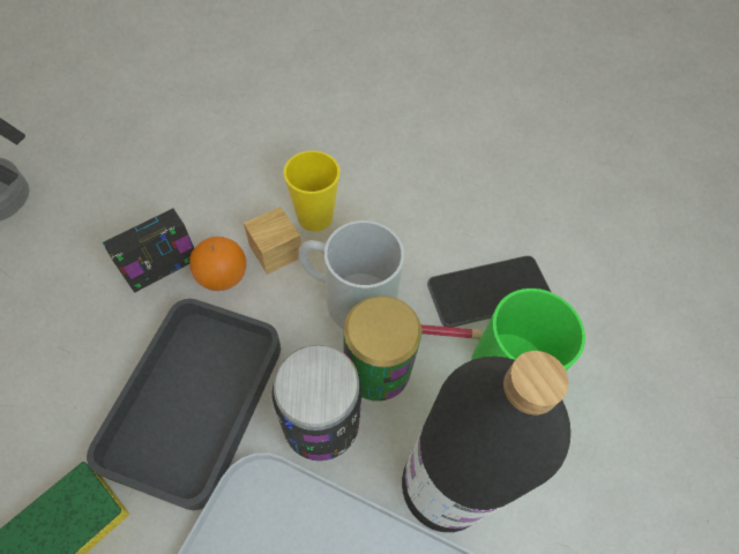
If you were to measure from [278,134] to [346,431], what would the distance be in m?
0.461

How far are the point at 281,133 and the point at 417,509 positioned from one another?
533 mm

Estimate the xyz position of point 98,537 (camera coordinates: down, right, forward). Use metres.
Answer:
(0.239, -0.249, 0.508)

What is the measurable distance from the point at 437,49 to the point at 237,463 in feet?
2.296

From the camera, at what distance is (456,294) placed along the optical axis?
2.160 feet

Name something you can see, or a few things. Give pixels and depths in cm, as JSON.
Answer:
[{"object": "pen", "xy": [450, 331], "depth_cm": 63.1}, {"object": "jar", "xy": [318, 402], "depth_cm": 46.8}, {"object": "phone", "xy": [482, 289], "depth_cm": 66.4}, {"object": "mug", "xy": [356, 263], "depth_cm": 65.2}]

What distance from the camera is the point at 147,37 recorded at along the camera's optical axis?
883 mm

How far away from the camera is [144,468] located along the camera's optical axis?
550 millimetres

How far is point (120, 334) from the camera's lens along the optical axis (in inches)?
24.59

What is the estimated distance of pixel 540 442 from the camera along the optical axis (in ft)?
1.031

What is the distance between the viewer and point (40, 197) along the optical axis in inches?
28.17

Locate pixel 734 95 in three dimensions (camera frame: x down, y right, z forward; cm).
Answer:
(-28.6, 57.5, 87.0)

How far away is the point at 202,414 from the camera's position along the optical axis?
579 mm

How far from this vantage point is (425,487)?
0.436 meters

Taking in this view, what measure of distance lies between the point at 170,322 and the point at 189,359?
0.046m

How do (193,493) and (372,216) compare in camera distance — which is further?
(372,216)

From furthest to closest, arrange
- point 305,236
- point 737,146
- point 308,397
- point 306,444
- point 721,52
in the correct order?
1. point 721,52
2. point 737,146
3. point 305,236
4. point 306,444
5. point 308,397

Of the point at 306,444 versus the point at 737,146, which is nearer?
the point at 306,444
